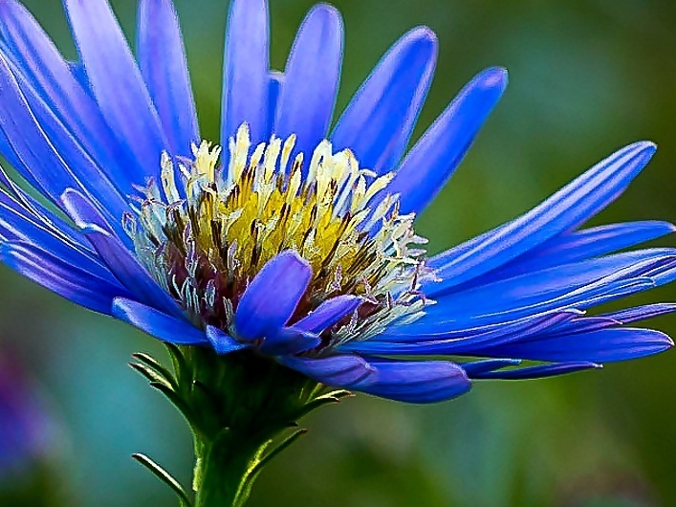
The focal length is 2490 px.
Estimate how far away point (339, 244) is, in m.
0.11
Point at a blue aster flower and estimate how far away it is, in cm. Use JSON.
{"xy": [280, 198], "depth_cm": 11.0}
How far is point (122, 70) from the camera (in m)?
0.10
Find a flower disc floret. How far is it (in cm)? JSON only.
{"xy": [272, 220], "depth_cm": 10.9}
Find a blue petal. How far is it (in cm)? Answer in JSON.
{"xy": [544, 218], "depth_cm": 10.5}
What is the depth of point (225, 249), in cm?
10.5
